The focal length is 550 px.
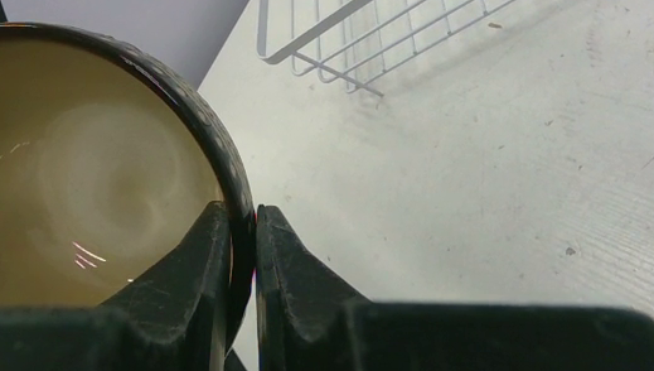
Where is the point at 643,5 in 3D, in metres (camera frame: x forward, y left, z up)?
(0.359, -0.195, 0.112)

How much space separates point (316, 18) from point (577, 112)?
11.02 inches

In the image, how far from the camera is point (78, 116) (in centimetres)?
16.2

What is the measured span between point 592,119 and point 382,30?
220mm

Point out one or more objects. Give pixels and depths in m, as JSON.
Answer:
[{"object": "brown bowl", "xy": [49, 176], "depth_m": 0.170}]

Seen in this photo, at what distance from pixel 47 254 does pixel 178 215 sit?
0.047 meters

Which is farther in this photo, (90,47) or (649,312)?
(649,312)

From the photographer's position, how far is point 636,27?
357 mm

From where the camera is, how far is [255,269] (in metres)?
0.129

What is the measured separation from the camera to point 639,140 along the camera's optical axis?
13.14 inches

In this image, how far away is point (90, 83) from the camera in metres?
0.153

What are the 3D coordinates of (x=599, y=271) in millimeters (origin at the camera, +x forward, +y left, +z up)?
(324, -147, -46)

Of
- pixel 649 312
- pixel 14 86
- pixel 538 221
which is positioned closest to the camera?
pixel 14 86

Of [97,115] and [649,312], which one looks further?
[649,312]

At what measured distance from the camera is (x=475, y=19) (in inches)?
17.36

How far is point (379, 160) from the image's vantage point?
0.461 m

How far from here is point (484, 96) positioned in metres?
0.415

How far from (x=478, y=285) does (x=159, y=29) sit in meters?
0.546
